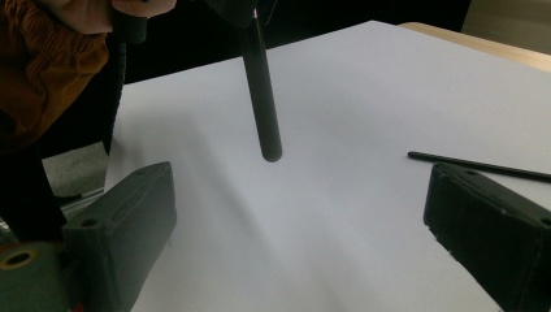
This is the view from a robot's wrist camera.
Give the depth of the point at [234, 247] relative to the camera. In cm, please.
approximately 20.3 cm

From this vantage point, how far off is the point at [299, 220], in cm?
approximately 21.4 cm

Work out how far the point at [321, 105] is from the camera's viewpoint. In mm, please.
approximately 336 mm

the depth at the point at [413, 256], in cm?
approximately 17.9 cm

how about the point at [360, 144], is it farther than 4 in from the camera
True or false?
true

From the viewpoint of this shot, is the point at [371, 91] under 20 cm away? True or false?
false

